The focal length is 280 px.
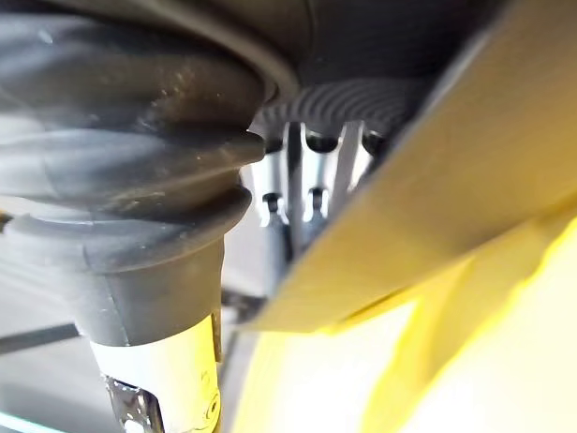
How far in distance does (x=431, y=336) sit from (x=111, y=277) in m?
0.10

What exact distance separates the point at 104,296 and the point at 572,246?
13.7 cm

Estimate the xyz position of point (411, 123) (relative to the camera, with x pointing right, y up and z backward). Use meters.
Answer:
(0.029, 0.022, -0.068)

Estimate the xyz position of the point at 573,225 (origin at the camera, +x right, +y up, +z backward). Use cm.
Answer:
(9.3, -0.3, -9.3)

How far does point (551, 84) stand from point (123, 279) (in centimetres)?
9.4

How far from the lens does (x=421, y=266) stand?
8.8cm

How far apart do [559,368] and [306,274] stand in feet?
0.27

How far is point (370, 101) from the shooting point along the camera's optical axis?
8.0cm

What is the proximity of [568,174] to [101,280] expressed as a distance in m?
0.11

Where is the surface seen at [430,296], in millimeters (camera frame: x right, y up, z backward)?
(47, -27, -95)

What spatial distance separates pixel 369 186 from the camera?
0.280 ft

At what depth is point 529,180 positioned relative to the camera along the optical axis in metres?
0.07

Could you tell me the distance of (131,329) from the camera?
0.07 meters

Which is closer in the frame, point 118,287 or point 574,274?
point 118,287

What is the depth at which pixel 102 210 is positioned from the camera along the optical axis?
54 millimetres

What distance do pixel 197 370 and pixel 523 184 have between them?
0.343ft

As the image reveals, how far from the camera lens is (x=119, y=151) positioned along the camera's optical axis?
0.05 meters

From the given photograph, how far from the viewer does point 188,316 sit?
75 mm

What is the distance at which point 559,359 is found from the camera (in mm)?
86
